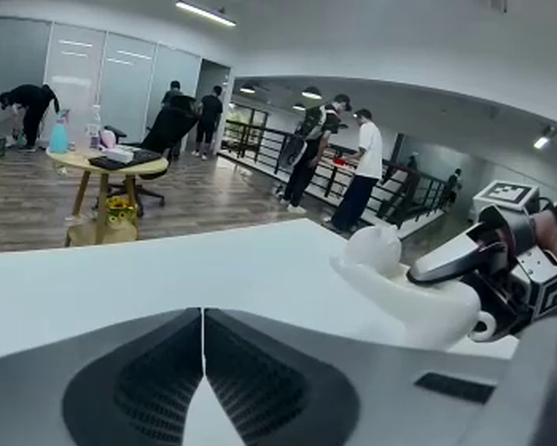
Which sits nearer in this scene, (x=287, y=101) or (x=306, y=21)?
(x=306, y=21)

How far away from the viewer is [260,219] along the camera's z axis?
2.725 meters

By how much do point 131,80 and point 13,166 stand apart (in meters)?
3.050

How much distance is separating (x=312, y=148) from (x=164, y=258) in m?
2.850

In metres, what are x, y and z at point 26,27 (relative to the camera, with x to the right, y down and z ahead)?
(-4.048, -3.364, 1.757)

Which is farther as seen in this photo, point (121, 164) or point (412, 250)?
point (412, 250)

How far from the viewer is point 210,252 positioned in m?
0.391

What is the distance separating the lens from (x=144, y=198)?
7.349 feet

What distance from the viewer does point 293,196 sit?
3293 mm

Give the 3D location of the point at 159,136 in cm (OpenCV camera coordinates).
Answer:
(-88.7, -66.9, 160.5)

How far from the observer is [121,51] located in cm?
324.5

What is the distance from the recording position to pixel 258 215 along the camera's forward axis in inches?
109.88

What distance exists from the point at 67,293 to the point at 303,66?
4913 mm

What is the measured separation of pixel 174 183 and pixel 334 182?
2.687 meters

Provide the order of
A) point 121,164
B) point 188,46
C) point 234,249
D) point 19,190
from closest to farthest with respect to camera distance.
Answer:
1. point 234,249
2. point 121,164
3. point 19,190
4. point 188,46

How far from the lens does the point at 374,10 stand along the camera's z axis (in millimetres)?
2943

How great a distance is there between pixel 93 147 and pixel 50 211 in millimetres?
1134

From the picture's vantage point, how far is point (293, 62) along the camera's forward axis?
162.87 inches

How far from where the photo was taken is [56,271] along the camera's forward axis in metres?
0.211

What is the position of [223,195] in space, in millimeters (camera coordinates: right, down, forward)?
(-712, -364, 3109)

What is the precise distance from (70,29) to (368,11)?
16.933 feet

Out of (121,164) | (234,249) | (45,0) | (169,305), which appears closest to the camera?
(169,305)

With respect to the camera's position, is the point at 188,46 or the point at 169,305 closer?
the point at 169,305
